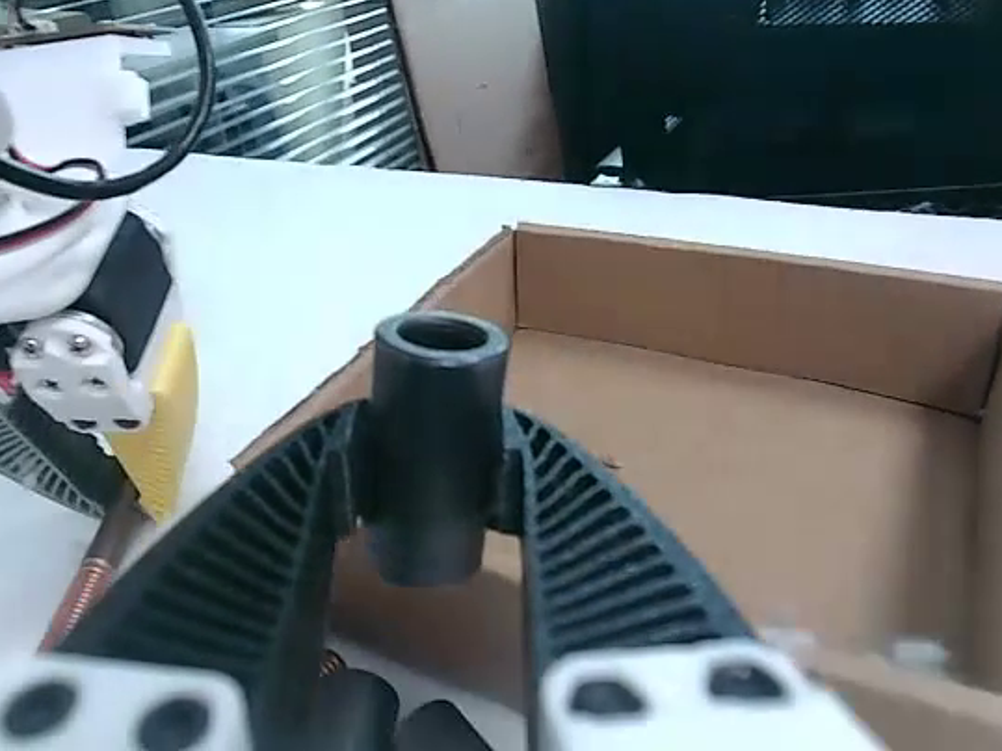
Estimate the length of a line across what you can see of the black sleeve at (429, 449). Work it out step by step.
Actual size ≈ 3.9 cm
Opposite edges: (421, 585), (439, 311)
Apparent size = √((439 - 421)² + (585 - 311)²) = 275 px
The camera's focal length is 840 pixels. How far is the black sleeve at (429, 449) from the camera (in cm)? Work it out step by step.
Distance from the camera = focal length · actual size / apparent size = 840 · 3.9 / 275 = 11.9 cm
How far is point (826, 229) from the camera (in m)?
0.403
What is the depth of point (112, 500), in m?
0.234
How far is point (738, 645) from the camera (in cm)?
7.9
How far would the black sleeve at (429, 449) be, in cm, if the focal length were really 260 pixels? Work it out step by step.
Distance from the camera = focal length · actual size / apparent size = 260 · 3.9 / 275 = 3.7 cm
